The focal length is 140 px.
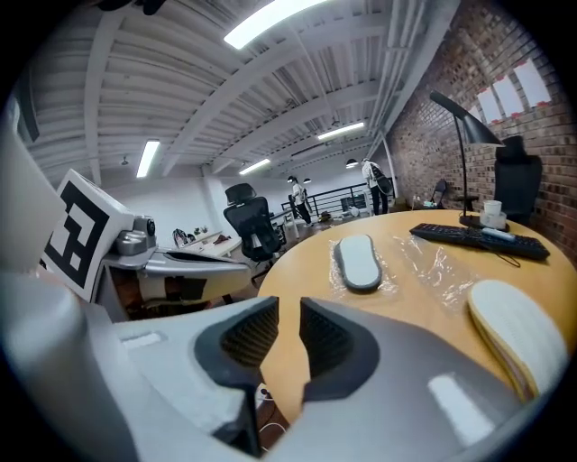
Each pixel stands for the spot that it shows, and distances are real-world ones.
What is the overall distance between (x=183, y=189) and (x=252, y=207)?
354.3cm

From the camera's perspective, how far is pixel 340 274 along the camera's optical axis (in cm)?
33.1

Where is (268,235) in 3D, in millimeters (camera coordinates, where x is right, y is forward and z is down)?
(-263, 1609, 55)

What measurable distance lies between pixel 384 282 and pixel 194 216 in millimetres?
4676

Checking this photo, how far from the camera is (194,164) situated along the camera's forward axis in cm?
362.7

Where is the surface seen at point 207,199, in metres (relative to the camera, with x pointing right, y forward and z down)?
(-2.801, 4.147, -1.043)

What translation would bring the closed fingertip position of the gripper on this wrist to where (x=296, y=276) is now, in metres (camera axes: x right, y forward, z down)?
(0.025, 0.290, 0.086)

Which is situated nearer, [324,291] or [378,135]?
[324,291]

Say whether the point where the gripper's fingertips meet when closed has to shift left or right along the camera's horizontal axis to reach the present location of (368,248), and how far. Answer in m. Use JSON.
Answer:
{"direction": "right", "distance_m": 0.232}

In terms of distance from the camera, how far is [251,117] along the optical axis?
252.3cm

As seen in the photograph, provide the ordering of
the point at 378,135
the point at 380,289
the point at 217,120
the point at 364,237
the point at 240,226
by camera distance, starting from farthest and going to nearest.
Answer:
the point at 378,135 > the point at 217,120 > the point at 240,226 > the point at 364,237 > the point at 380,289

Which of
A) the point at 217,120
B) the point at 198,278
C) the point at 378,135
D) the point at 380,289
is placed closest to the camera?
the point at 198,278

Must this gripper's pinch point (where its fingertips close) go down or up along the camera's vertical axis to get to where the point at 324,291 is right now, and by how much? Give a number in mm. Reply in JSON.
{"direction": "down", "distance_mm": 91}

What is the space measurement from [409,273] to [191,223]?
183.09 inches

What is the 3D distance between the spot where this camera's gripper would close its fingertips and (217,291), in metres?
0.069

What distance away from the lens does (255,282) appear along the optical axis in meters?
1.958

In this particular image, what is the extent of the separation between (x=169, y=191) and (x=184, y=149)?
5.068ft

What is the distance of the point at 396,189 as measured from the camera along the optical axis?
378.4 centimetres

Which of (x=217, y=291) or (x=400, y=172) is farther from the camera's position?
(x=400, y=172)

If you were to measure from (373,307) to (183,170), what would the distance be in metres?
5.072

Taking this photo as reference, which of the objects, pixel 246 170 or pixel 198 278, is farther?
pixel 246 170

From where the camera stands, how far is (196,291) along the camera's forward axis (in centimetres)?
10.5

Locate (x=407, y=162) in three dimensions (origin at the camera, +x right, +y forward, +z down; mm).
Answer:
(3002, 2596, -1726)

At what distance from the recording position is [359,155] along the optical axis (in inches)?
180.40

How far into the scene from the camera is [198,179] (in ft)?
12.613

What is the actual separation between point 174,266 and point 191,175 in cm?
499.4

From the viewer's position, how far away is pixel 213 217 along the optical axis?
427.1 cm
